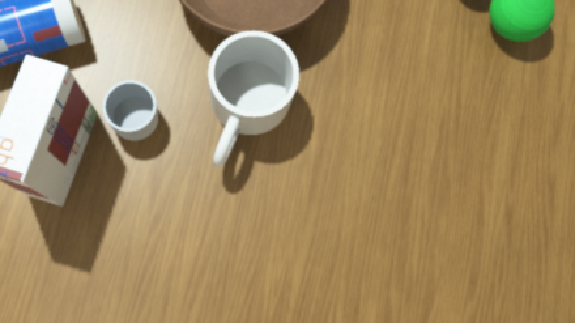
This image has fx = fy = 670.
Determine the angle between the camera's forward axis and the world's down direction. 13°.
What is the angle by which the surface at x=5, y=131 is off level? 0°.
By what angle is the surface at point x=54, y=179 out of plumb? 0°.
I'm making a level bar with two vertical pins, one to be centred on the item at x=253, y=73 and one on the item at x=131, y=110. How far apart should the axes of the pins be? 10.8 centimeters.
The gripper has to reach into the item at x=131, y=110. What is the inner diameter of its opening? 4.1 centimeters.
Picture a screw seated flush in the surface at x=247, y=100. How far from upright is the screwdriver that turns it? 0°.
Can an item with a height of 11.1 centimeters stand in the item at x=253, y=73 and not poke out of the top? No.
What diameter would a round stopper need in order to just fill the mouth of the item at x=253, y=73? 6.7 centimeters.
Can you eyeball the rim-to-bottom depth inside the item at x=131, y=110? 3.6 centimeters.
